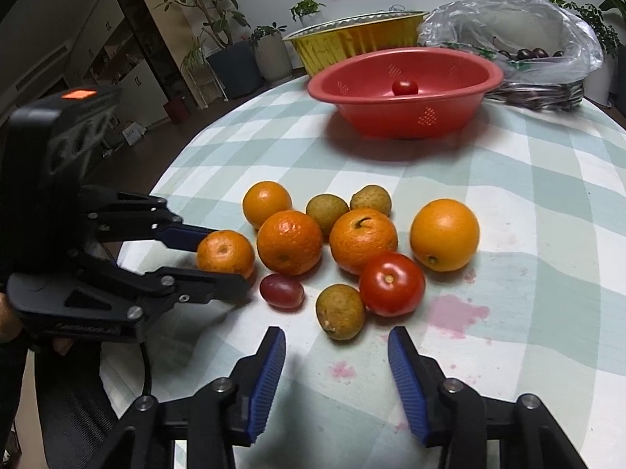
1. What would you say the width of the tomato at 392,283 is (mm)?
Roughly 30 millimetres.
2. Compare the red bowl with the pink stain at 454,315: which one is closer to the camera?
The pink stain.
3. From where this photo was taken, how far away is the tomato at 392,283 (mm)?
Roughly 117 millimetres.
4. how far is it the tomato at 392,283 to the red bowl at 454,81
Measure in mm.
Roughly 276 millimetres.
